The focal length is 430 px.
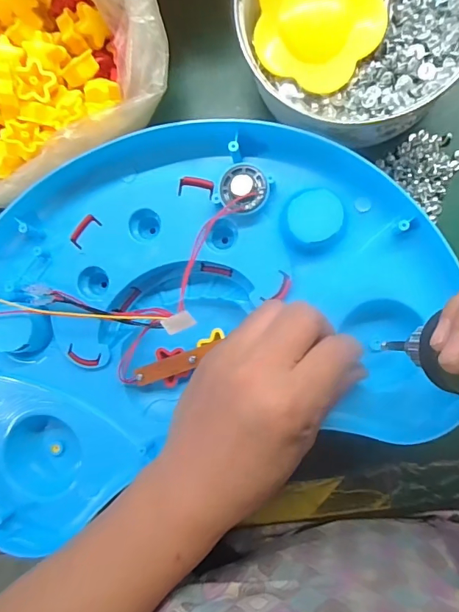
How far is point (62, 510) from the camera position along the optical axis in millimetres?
289

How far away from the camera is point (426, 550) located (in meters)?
0.246

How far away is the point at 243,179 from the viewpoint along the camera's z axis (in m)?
0.262

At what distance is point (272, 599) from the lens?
0.677 ft

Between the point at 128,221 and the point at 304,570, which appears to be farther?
the point at 128,221

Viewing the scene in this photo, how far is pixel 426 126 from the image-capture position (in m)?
0.294

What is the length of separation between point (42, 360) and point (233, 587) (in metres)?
0.184

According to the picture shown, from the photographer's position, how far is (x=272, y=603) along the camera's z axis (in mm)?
203

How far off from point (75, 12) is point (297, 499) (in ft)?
1.180

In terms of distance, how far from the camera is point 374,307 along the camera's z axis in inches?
10.54

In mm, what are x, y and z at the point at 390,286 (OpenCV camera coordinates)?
(101, -11, 267)

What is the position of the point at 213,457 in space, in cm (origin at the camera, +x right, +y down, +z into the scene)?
(-0.7, 7.4, 20.6)

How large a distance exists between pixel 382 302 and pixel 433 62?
0.153 metres

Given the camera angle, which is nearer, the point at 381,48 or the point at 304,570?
the point at 304,570

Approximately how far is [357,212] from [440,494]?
0.201 m

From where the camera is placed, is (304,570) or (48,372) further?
(48,372)

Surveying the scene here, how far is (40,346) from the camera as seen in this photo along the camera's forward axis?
0.292 metres

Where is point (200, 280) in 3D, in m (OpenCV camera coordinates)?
(-0.019, -0.016, 0.302)

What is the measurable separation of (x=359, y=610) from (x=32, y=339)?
0.786 ft

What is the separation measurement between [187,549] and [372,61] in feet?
1.002

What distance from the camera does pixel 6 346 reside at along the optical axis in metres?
0.284
